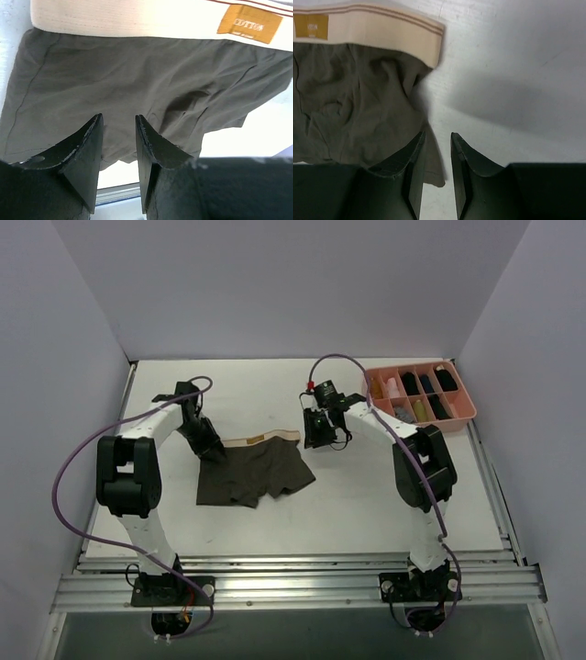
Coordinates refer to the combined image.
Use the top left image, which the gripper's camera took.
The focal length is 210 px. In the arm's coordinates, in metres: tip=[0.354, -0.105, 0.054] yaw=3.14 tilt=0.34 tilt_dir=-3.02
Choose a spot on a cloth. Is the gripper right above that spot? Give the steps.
Cloth: pixel (133, 80)
Where the gripper would land: (105, 79)
Error right in the image ≈ 0.025 m
Error up in the image ≈ -0.011 m
Image right, in the arm's axes = (cos(yaw), sin(yaw)) = (cos(3.14), sin(3.14)) = (-1.000, 0.002)
Image up, in the arm's axes = (-sin(yaw), cos(yaw)) = (-0.002, -1.000)
Move = error right * image right + error up * image up = 0.025 * (-1.000, 0.002) + (-0.011) * (-0.002, -1.000) = (-0.025, 0.011) m
Goal = tip + move = (0.354, -0.105) + (-0.025, 0.011) = (0.329, -0.094) m
Distance to move = sqrt((-0.025)^2 + 0.011^2) = 0.027 m
Lined up (within 0.02 m)? 0.027 >= 0.02, so no
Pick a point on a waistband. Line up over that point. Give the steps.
Waistband: pixel (133, 10)
Where the gripper would land: (105, 79)
Error right in the image ≈ 0.024 m
Error up in the image ≈ 0.055 m
Image right, in the arm's axes = (cos(yaw), sin(yaw)) = (cos(3.14), sin(3.14)) = (-1.000, 0.002)
Image up, in the arm's axes = (-sin(yaw), cos(yaw)) = (-0.002, -1.000)
Move = error right * image right + error up * image up = 0.024 * (-1.000, 0.002) + 0.055 * (-0.002, -1.000) = (-0.024, -0.055) m
Goal = tip + move = (0.354, -0.105) + (-0.024, -0.055) = (0.330, -0.160) m
Distance to move = sqrt((-0.024)^2 + (-0.055)^2) = 0.060 m
Lined up to begin with (within 0.02 m)? 0.060 >= 0.02, so no
